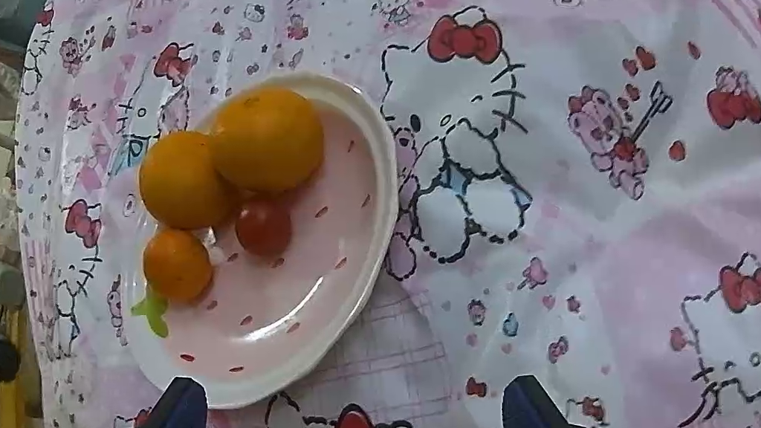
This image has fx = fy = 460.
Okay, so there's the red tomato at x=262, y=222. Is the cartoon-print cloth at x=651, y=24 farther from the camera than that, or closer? closer
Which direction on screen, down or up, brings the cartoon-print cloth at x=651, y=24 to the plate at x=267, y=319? down
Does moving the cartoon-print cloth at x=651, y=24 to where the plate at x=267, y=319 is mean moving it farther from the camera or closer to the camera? farther
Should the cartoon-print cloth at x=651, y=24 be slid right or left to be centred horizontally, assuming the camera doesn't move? left
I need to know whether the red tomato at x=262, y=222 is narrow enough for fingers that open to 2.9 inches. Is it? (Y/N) Y
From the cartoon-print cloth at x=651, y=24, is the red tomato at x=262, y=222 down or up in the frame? down
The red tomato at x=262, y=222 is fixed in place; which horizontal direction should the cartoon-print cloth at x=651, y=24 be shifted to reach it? left
